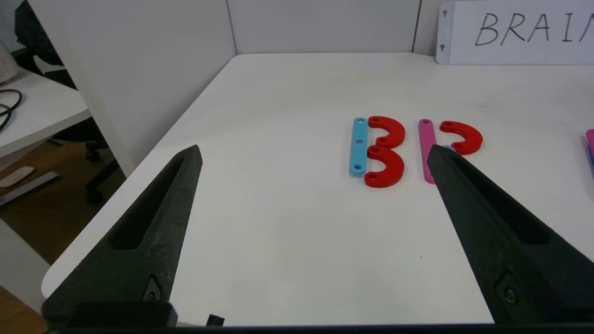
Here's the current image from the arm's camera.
Question: From this vantage point, how far off is the blue strip at (358, 146)?
Answer: 37.8 cm

Question: Can you tell how far the point at (506, 81) is from the camera?
Answer: 50.9 cm

Question: From the camera's point of view, how much farther is the point at (16, 305) than the point at (326, 309)?
Answer: 79.1 cm

Question: Now determine: the point at (253, 170) or the side desk at (37, 116), which is farther from the camera?
Answer: The side desk at (37, 116)

Question: What's the distance to the point at (127, 270) from the camera position?
Answer: 6.8 cm

